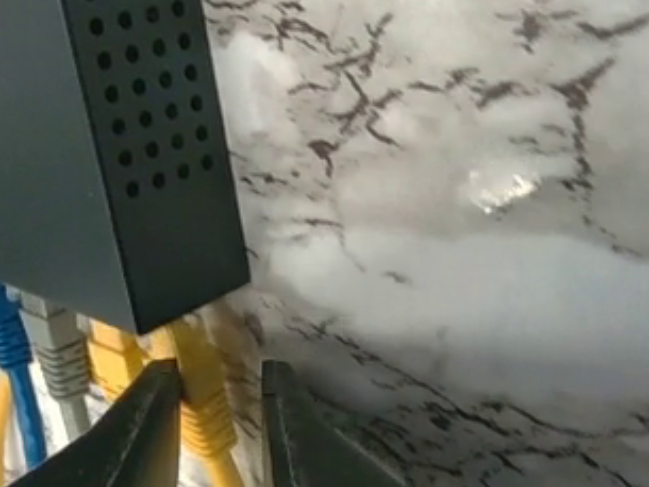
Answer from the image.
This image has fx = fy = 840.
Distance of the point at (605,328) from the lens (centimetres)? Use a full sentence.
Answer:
The point at (605,328) is at a depth of 10.2 cm.
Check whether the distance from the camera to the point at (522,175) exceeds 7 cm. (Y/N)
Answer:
Y
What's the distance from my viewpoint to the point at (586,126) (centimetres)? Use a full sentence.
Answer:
Looking through the camera, the point at (586,126) is about 9.5 cm away.
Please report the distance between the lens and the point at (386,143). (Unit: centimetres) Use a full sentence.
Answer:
From the lens, the point at (386,143) is about 11.6 cm away.
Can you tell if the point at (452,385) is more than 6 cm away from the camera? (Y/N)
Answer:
Y
